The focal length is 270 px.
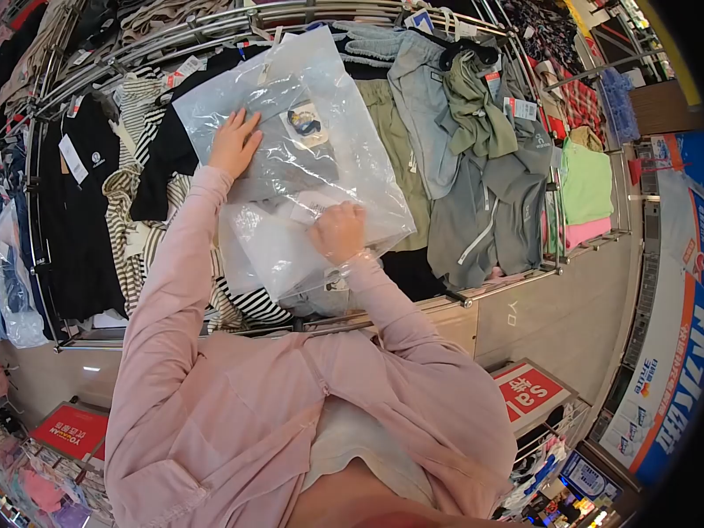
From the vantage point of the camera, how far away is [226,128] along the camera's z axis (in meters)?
0.376

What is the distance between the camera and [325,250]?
17.87 inches

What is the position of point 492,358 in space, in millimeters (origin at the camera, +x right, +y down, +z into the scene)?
(1069, 706, 1740)

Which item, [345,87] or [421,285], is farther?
[421,285]

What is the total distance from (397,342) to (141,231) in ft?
1.873

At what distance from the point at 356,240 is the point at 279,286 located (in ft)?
0.568

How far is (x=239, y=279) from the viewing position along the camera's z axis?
19.78 inches

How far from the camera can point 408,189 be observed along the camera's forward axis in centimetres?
61.2

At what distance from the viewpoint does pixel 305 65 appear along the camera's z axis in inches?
15.60

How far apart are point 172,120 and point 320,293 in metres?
0.490

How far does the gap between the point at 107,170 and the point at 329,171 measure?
55.9 centimetres

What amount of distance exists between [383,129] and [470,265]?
39.2 cm

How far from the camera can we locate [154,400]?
0.591ft

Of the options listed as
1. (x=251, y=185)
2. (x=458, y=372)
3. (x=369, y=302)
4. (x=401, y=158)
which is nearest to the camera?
(x=458, y=372)

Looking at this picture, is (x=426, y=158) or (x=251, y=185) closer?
(x=251, y=185)

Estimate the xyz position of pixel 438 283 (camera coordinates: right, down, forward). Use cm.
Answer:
(21.6, 4.9, 65.1)

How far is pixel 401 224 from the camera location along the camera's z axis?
0.507m

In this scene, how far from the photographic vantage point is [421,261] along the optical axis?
0.639 metres

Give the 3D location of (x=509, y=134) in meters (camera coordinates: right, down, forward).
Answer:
(0.360, -0.274, 0.475)

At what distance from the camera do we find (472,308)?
5.173 ft

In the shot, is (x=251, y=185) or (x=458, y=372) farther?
(x=251, y=185)

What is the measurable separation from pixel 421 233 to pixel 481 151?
0.805 ft

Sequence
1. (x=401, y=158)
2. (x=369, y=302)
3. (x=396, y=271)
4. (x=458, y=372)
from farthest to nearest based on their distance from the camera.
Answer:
(x=396, y=271) → (x=401, y=158) → (x=369, y=302) → (x=458, y=372)
